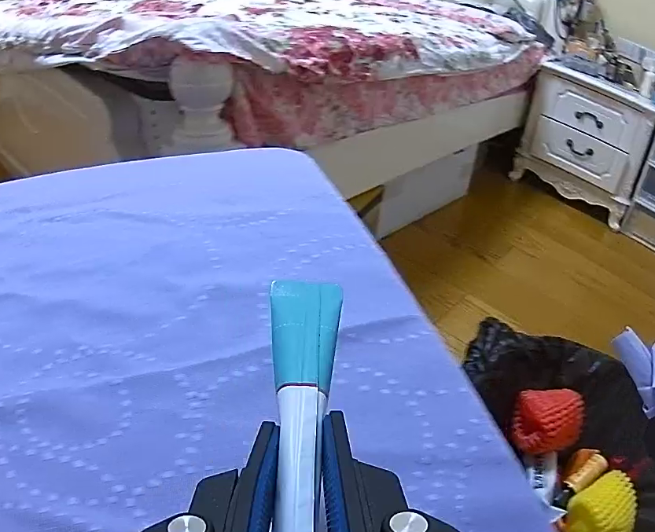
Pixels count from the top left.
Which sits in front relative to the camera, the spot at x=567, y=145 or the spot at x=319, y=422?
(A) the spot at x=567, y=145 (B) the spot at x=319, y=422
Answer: B
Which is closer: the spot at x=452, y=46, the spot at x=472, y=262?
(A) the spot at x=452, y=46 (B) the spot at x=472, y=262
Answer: A
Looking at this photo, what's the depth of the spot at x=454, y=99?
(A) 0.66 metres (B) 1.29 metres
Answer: B
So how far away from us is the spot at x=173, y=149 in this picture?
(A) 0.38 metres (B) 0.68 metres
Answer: B
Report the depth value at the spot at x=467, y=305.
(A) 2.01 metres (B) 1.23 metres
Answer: B
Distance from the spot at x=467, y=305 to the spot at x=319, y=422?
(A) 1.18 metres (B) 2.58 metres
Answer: A
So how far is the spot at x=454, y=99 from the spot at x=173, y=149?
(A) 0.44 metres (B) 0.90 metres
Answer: B
